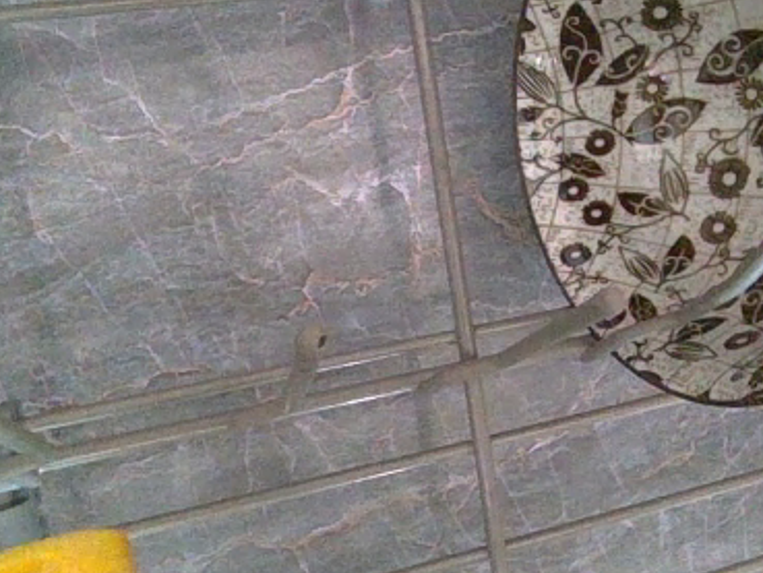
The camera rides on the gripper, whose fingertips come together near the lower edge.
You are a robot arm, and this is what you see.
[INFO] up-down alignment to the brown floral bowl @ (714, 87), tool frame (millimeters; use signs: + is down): -22
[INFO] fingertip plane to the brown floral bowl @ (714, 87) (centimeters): 14.1
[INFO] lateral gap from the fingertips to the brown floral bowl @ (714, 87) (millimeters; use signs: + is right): 68
